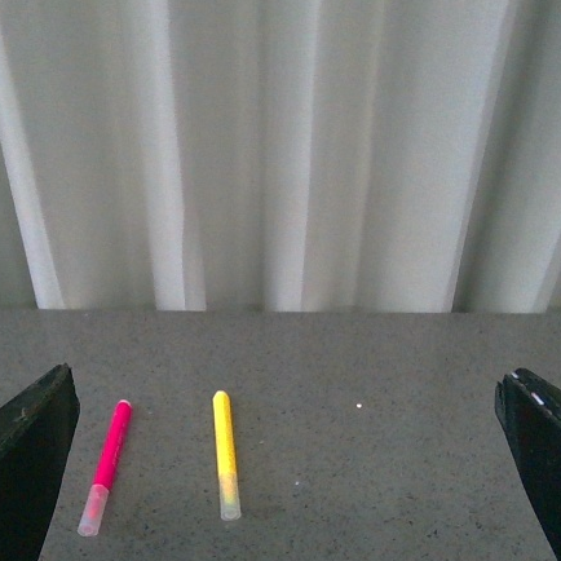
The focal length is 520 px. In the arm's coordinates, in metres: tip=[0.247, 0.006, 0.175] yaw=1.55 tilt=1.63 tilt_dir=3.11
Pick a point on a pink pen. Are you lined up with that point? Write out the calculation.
Pink pen: at (105, 464)
Spot straight below the gripper: below the image
Offset right in the image ≈ -0.126 m
Offset up in the image ≈ 0.229 m
Image right, in the arm's axes = (cos(yaw), sin(yaw)) = (cos(1.55), sin(1.55)) = (0.021, 1.000)
Image up, in the arm's axes = (-sin(yaw), cos(yaw)) = (-1.000, 0.021)
Move = offset right × image right + offset up × image up = -0.126 × (0.021, 1.000) + 0.229 × (-1.000, 0.021) = (-0.232, -0.121) m
New position = tip + move = (0.247, 0.006) + (-0.232, -0.121) = (0.015, -0.115) m
Length of the move = √((-0.232)² + (-0.121)²) = 0.262 m
Lined up (within 0.02 m)? 0.262 ≥ 0.02, so no
